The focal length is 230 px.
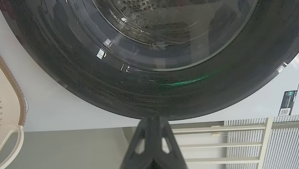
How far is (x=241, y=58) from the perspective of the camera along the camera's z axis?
1.251 ft

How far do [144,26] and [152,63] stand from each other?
0.237ft

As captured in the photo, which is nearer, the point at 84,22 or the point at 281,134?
the point at 84,22

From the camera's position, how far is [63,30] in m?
0.390

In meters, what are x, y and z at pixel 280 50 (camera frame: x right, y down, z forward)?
(0.207, -0.053, 0.355)

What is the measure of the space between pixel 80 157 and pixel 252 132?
1180mm

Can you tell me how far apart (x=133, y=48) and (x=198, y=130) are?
1.275 metres

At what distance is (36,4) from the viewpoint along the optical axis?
361mm

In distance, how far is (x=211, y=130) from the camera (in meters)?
1.613

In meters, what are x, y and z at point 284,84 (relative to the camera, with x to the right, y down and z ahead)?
(0.266, 0.000, 0.441)

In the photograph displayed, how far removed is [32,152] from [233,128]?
1.284 meters

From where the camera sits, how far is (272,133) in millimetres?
1607

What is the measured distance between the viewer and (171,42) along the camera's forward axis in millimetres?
432

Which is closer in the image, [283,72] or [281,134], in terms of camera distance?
[283,72]

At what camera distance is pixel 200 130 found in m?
1.596

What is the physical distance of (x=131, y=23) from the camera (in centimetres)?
43.3

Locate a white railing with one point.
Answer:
(258, 166)

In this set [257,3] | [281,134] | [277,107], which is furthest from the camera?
[281,134]
